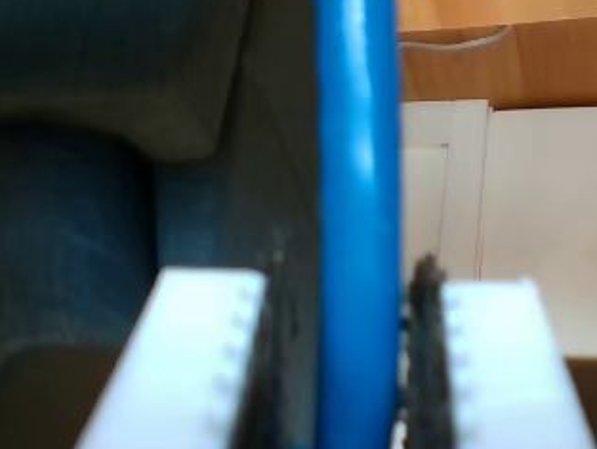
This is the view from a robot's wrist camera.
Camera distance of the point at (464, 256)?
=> In camera coordinates, the point at (464, 256) has a depth of 2.03 meters.
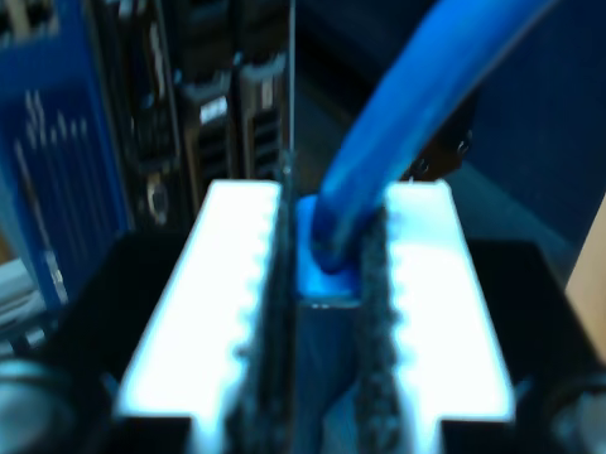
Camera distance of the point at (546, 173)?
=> In camera coordinates, the point at (546, 173) has a depth of 0.45 meters.
